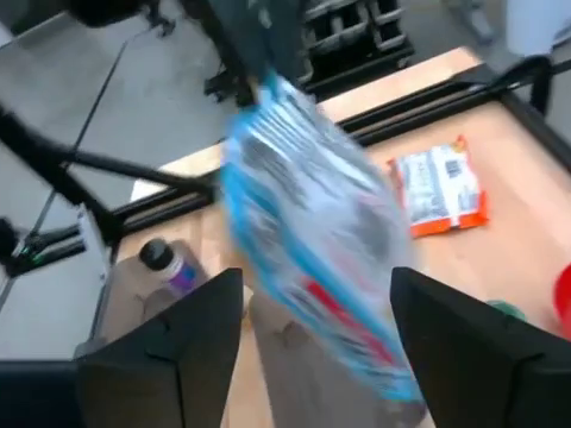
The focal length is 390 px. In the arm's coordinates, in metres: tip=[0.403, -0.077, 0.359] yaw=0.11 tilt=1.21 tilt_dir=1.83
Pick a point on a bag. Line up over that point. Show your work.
Bag: pixel (313, 239)
Where the gripper would land: below the picture
Gap right in the picture ≈ -0.002 m
Gap up in the picture ≈ 0.022 m
Picture right, in the arm's axes = (cos(yaw), sin(yaw)) = (cos(0.11), sin(0.11)) = (0.994, 0.110)
Picture up, in the arm's axes = (-sin(yaw), cos(yaw)) = (-0.110, 0.994)
Move = gap right × picture right + gap up × picture up = -0.002 × (0.994, 0.110) + 0.022 × (-0.110, 0.994) = (-0.004, 0.022) m
New position = tip + move = (0.403, -0.077) + (-0.004, 0.022) = (0.399, -0.055) m
Length of the move = √((-0.004)² + 0.022²) = 0.022 m
Lined up before the move (within 0.02 m)? 0.022 ≥ 0.02, so no
